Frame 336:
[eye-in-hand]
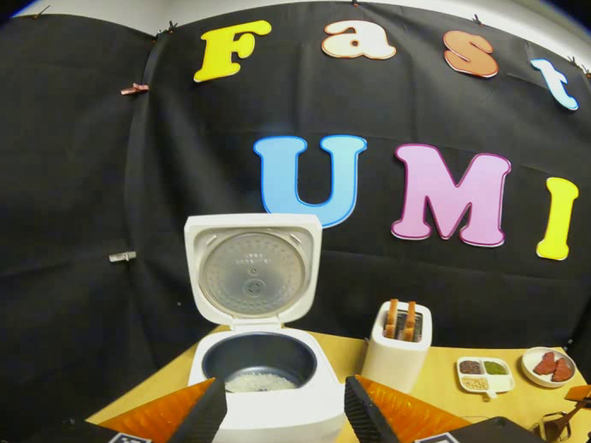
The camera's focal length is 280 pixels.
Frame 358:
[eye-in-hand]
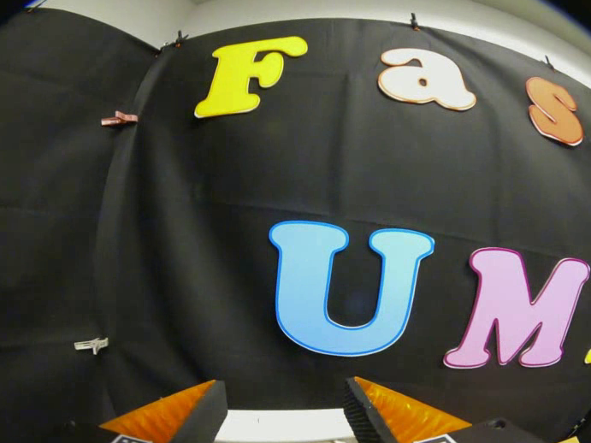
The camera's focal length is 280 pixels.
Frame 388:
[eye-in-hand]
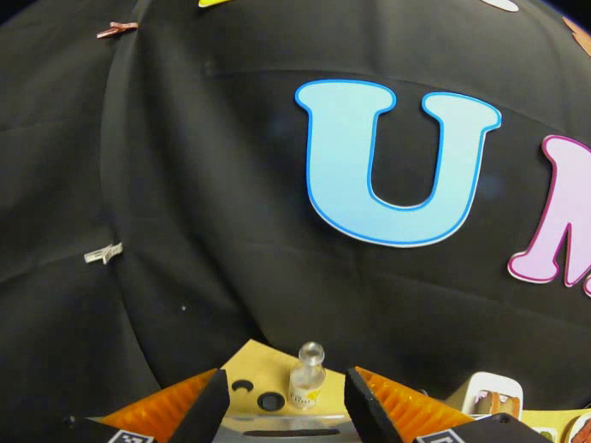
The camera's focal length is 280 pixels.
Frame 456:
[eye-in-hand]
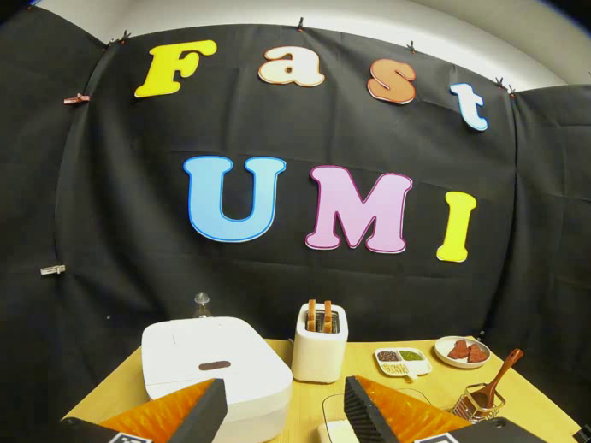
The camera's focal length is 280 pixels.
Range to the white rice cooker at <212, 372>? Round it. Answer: 0.34m
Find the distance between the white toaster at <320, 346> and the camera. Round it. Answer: 0.55m
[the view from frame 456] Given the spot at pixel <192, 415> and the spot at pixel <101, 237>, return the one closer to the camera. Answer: the spot at pixel <192, 415>
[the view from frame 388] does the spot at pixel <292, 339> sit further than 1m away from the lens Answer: no
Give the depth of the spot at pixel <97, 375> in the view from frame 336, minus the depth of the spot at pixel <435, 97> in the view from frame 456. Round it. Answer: -0.23m
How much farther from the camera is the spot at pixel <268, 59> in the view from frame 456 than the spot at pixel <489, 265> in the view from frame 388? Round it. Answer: 0.49m
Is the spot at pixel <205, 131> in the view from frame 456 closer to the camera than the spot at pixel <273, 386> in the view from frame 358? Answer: no
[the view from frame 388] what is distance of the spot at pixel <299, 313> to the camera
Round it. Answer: 0.54m
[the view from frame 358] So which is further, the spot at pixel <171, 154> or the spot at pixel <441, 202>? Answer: the spot at pixel <171, 154>
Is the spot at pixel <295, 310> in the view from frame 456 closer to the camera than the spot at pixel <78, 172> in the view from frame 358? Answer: no
